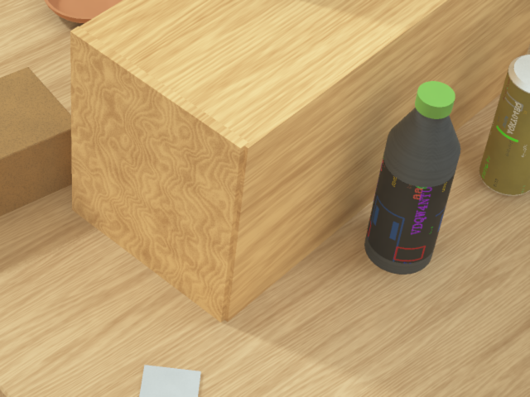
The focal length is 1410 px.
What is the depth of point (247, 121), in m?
1.04
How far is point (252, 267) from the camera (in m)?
1.15
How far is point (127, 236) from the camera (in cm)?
120.4
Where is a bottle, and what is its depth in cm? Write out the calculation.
Location: (414, 184)
Opposite edges: (381, 168), (451, 187)
Size in pixels = √((451 - 381)² + (187 - 168)²) = 73 px
Physical size ≈ 5.9 cm
Distance = focal length × physical size / size in pixels = 1410 × 5.9 / 73 = 114.0 cm
